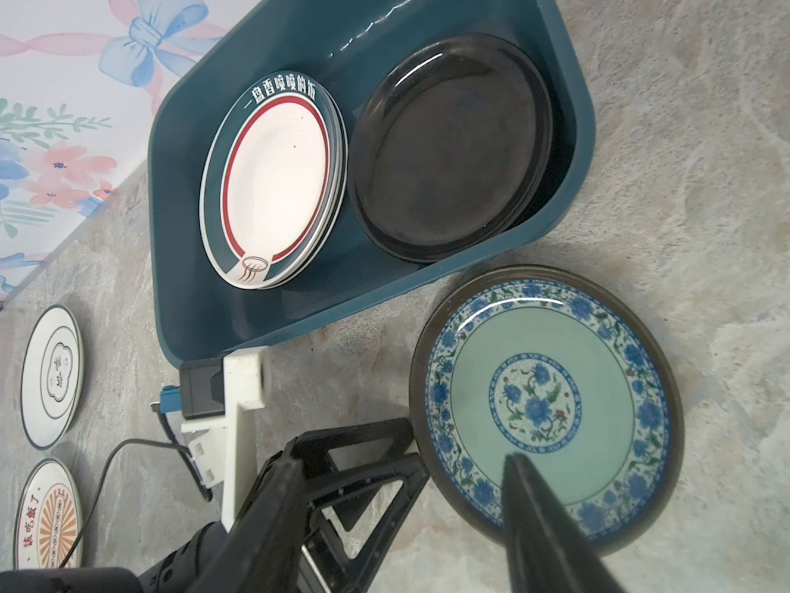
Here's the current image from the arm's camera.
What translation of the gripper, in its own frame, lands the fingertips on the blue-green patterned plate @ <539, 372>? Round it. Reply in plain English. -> Move the gripper 3 inches to the right, 3 inches down and 5 inches forward.
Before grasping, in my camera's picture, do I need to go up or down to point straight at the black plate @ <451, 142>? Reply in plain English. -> Needs to go up.
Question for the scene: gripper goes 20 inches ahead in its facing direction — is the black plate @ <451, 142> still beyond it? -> No.
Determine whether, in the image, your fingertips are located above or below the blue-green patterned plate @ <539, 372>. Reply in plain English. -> The fingertips appear below the blue-green patterned plate @ <539, 372> in the image.
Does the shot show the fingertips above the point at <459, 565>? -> Yes.
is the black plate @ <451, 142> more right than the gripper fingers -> Yes.
